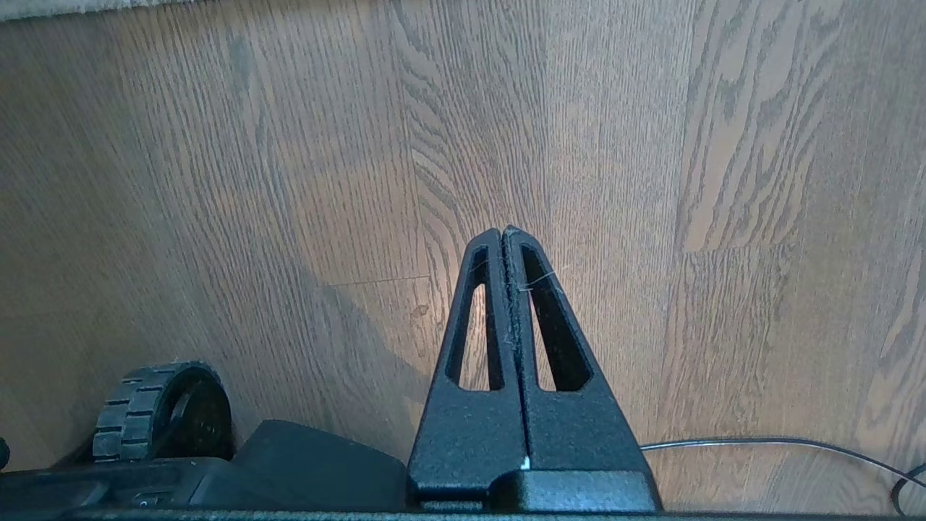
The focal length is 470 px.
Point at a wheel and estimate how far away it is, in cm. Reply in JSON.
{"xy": [165, 414], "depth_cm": 43.8}
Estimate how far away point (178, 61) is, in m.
0.399
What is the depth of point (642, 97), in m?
0.408
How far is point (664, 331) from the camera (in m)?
0.503
